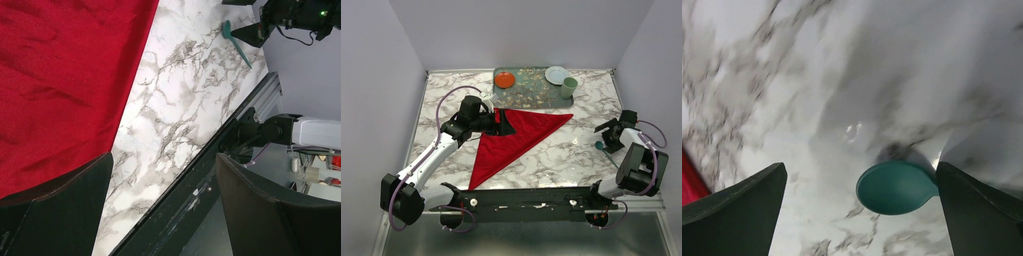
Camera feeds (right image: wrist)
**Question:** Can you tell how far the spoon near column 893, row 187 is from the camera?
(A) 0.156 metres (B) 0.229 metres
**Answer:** A

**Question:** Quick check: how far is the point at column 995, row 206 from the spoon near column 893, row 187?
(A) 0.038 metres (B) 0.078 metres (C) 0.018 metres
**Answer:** B

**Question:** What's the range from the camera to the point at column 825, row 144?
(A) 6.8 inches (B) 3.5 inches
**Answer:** A

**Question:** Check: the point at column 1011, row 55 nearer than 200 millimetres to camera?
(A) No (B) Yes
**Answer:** B

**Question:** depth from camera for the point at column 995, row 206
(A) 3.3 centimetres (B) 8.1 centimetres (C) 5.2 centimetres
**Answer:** B

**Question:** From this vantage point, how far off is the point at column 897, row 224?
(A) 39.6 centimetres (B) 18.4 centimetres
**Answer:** B

